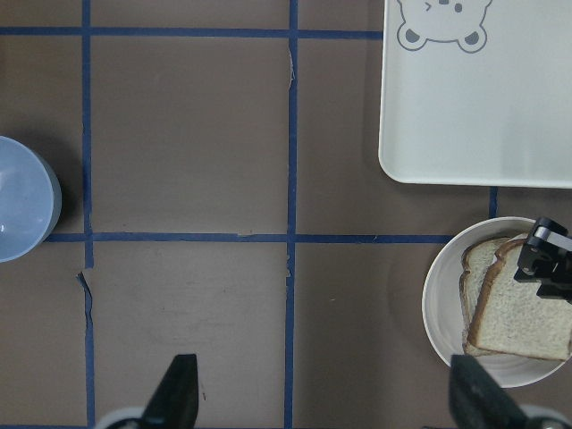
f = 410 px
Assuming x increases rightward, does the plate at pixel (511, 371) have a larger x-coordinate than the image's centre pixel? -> yes
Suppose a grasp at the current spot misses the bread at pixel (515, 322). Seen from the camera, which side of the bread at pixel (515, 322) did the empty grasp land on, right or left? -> left
